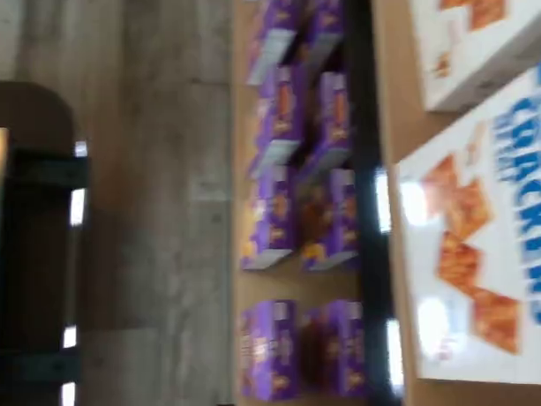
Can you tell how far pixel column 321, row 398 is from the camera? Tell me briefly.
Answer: 0.932m, roughly.
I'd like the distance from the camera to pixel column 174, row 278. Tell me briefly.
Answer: Depth: 1.031m.
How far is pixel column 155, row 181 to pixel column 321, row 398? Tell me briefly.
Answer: About 0.524m apart.
